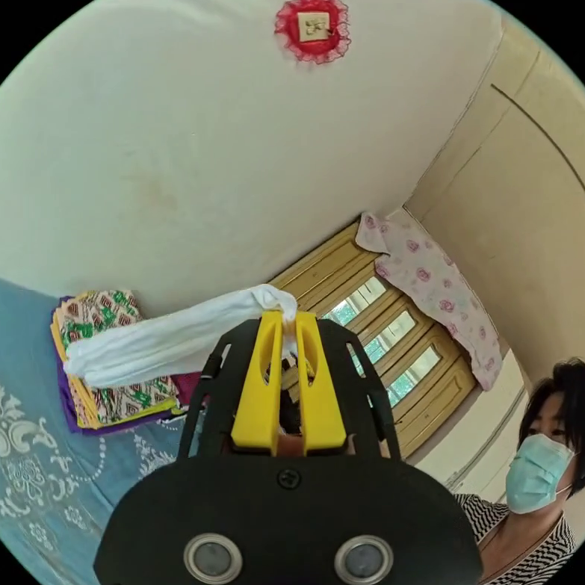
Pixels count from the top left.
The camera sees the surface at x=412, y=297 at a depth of 138.1 centimeters.
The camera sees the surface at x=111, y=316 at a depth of 41.7 centimeters.
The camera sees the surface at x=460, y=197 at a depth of 140.7 centimeters.
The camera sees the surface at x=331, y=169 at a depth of 92.7 centimeters.
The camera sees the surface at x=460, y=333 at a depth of 121.1 centimeters.
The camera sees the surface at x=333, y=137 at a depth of 73.3 centimeters.
